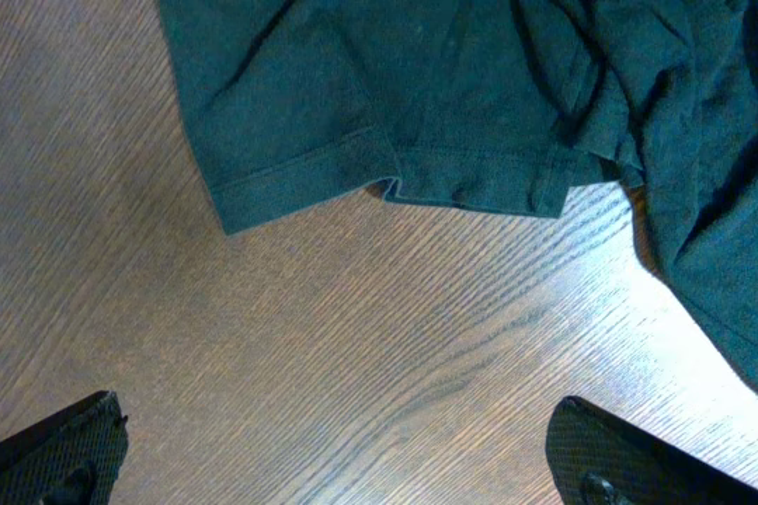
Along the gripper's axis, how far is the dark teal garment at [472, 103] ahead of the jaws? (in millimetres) Around 134 millimetres
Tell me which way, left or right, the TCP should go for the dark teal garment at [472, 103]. Right
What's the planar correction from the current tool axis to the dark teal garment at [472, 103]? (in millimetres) 58 millimetres to the right, then 48 millimetres up
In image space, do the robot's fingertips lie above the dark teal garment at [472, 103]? No
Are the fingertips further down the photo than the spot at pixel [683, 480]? No
